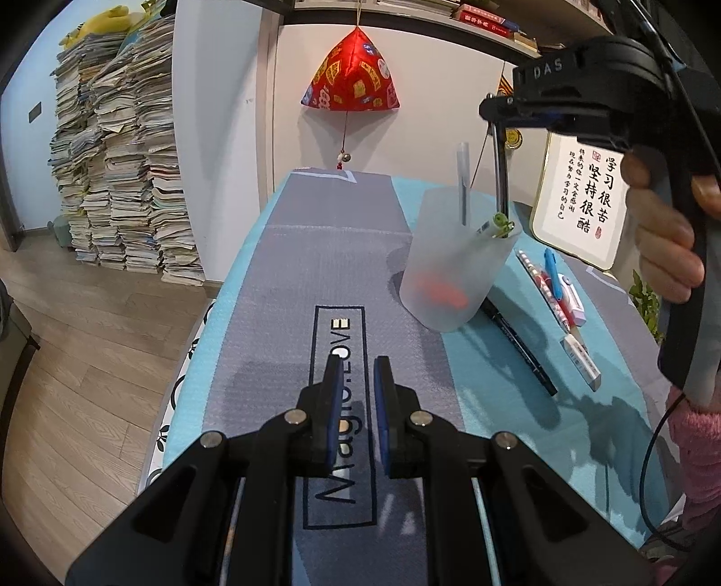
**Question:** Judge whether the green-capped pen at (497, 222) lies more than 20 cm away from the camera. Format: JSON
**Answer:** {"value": false}

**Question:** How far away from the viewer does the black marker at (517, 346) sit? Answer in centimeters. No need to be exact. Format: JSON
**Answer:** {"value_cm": 21}

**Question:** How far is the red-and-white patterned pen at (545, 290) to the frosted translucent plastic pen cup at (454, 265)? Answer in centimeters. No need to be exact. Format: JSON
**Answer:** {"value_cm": 18}

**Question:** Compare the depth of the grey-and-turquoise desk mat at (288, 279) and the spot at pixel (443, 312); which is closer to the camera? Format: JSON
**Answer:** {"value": "spot at pixel (443, 312)"}

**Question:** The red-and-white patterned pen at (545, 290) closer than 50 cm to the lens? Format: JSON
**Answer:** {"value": true}

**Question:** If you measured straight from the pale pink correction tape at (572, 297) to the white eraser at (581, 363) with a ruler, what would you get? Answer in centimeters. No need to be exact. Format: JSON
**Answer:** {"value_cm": 9}

